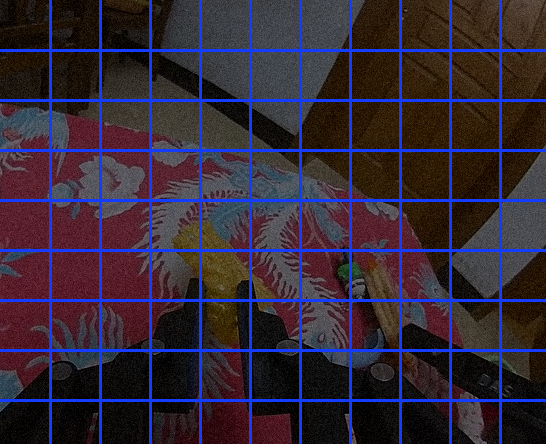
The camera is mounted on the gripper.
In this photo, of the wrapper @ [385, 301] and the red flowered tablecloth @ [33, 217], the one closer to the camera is the red flowered tablecloth.
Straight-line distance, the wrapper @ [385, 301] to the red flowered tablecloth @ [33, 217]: 0.280 m.
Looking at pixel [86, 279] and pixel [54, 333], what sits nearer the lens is pixel [54, 333].
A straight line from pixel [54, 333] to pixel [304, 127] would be 1.406 m long.
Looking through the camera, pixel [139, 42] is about 1.561 m away.
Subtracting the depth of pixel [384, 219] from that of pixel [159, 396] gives -0.329 m.
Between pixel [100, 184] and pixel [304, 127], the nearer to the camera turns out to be pixel [100, 184].
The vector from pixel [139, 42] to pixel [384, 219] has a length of 1.907 m.
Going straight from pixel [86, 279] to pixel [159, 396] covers 0.138 m.
